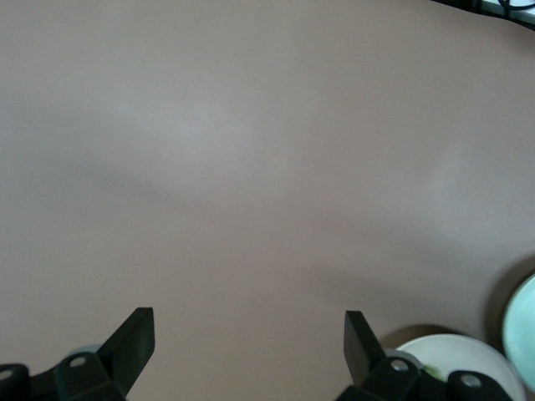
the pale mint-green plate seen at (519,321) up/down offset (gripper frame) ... Down: 12 cm
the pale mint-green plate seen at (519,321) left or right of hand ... Right
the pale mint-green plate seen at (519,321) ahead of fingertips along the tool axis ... 25 cm
